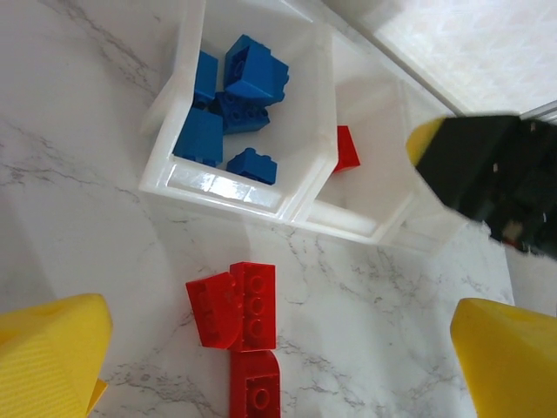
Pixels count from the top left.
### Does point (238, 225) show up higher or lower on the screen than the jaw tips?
Higher.

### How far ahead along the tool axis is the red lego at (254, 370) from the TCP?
About 0.084m.

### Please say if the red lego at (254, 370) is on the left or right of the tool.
Left.

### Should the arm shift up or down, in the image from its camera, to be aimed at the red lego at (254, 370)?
Down.

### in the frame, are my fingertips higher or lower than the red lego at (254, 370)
Higher.

